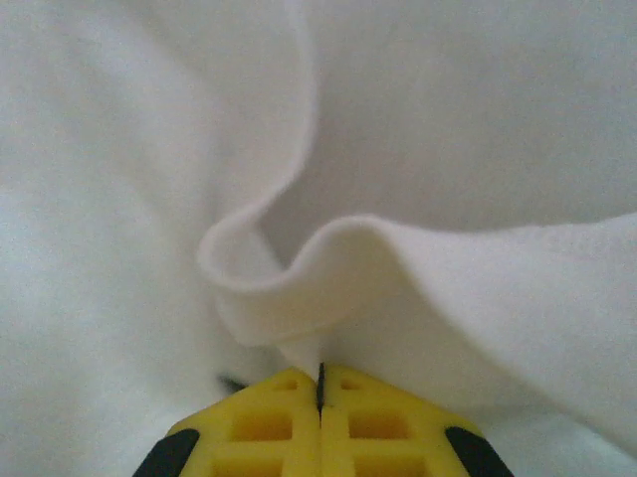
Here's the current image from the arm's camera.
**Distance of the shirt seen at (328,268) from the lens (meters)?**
about 0.090 meters

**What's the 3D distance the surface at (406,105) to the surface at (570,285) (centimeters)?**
about 5.0 centimeters

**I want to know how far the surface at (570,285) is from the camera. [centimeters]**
about 7.8 centimeters

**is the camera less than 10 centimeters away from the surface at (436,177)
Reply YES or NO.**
YES

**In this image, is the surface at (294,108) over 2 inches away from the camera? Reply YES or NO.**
YES

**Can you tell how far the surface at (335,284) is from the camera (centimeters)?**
about 9.1 centimeters

